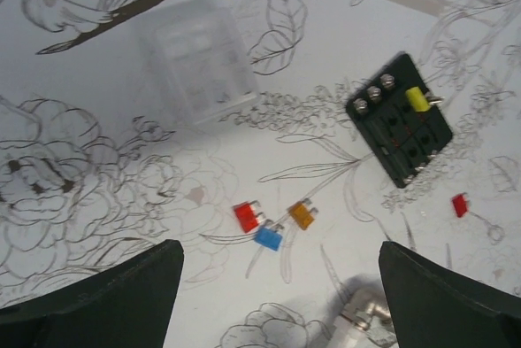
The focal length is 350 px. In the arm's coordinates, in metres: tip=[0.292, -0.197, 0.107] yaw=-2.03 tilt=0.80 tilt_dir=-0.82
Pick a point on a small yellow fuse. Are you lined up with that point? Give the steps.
Small yellow fuse: pixel (303, 217)
Spot straight below the gripper: (225, 212)
Error right in the picture ≈ 0.059 m
Error up in the picture ≈ -0.007 m
Picture right, in the arm's axes = (cos(yaw), sin(yaw)) = (cos(-2.03), sin(-2.03)) = (-0.443, -0.896)
Picture up, in the arm's axes = (-sin(yaw), cos(yaw)) = (0.896, -0.443)
Move = error right × picture right + error up × picture up = 0.059 × (-0.443, -0.896) + (-0.007) × (0.896, -0.443) = (-0.032, -0.050) m
New position = tip + move = (0.292, -0.197) + (-0.032, -0.050) = (0.260, -0.247) m
Length of the move = √((-0.032)² + (-0.050)²) = 0.059 m
Lined up (within 0.02 m)? 0.059 ≥ 0.02, so no
